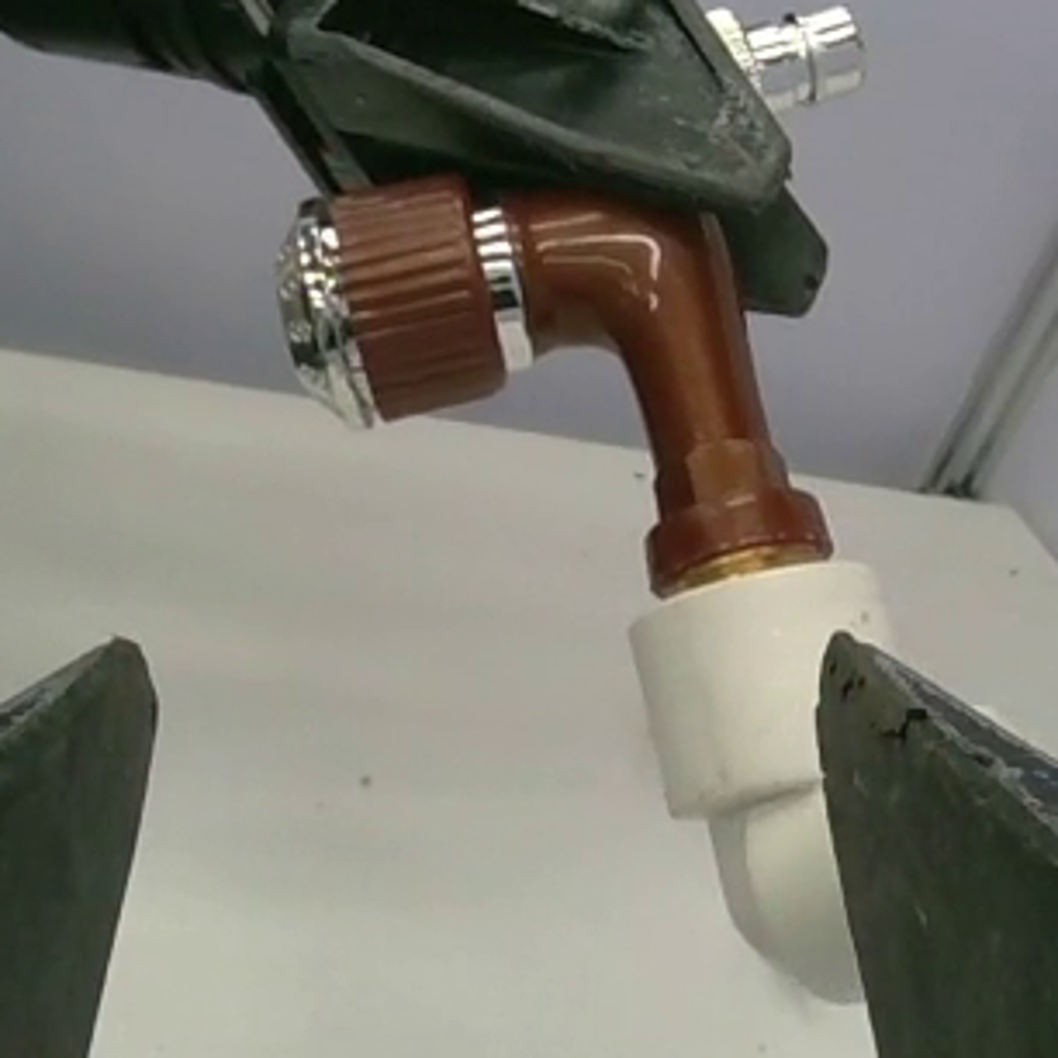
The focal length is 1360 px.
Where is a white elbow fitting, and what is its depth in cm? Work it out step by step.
Position in the image: (724, 651)
Endpoints: (758, 575), (758, 952)
Span in pixels = 952 − 575 = 377 px
Actual span ≈ 5.0 cm
Depth = focal length × actual span ÷ span in pixels = 1360 × 5.0 ÷ 377 = 18.0 cm
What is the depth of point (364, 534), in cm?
66.8
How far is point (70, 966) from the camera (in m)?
0.120
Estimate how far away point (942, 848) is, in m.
0.108
